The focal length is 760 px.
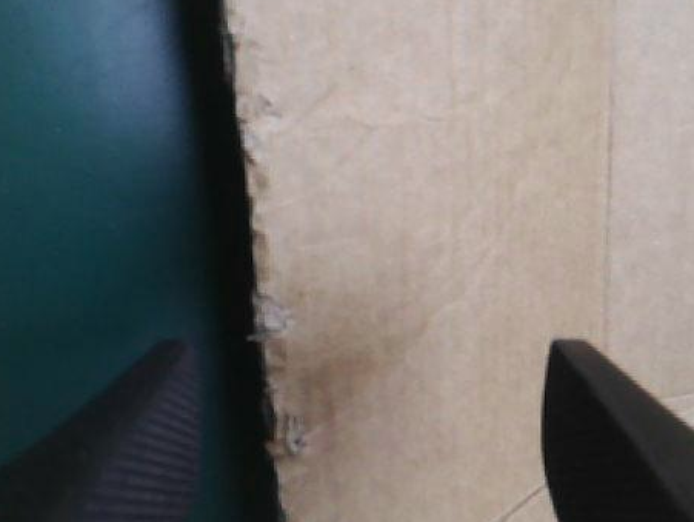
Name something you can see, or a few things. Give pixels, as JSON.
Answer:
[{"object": "board", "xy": [502, 171]}]

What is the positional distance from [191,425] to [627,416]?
0.061 metres

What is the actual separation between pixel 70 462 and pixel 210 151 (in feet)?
0.233

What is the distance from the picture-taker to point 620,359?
20.8cm

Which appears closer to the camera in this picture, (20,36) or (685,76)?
(20,36)

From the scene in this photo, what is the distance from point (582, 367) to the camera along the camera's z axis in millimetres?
106

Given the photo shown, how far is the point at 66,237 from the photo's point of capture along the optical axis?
13.8 cm

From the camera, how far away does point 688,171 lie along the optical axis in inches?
7.82

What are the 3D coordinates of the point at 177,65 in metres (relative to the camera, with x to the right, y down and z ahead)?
(-0.030, -0.035, 0.135)

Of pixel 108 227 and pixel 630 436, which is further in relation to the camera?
pixel 108 227

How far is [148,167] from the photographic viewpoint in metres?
0.139

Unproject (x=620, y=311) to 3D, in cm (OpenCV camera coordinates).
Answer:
(7.3, 1.4, 20.4)

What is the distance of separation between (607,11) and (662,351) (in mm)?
96

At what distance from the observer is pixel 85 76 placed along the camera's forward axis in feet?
0.428

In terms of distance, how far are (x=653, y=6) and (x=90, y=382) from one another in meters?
0.153

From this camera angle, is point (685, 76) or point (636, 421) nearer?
point (636, 421)

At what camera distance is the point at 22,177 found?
132mm

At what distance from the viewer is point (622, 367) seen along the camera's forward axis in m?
0.209
